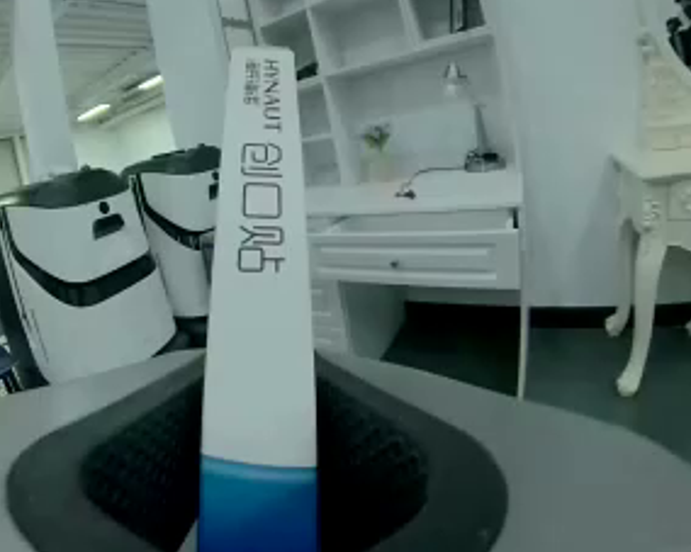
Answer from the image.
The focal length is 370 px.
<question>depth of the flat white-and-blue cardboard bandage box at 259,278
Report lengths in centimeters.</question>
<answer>I'd say 10.0 centimeters.</answer>
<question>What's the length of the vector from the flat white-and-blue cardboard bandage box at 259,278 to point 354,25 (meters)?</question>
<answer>My estimate is 1.735 meters.</answer>
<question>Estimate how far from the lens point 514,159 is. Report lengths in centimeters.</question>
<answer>135.4 centimeters.</answer>
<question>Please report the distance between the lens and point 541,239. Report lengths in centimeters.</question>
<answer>Around 152.4 centimeters.</answer>
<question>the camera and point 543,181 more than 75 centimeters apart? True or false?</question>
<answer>true</answer>
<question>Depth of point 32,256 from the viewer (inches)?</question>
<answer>Approximately 40.9 inches.</answer>
